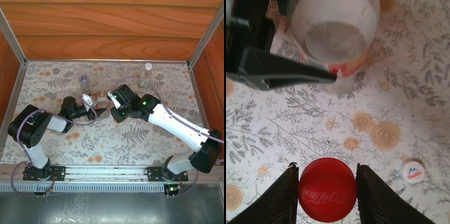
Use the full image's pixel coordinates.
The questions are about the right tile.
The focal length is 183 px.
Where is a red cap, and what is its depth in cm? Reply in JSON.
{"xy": [326, 190], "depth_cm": 8.5}
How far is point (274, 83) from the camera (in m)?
0.178
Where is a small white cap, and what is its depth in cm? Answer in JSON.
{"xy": [413, 169], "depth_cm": 26.3}
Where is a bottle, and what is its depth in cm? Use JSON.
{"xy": [335, 32], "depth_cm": 12.8}
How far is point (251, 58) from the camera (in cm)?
13.2
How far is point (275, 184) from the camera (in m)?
0.071
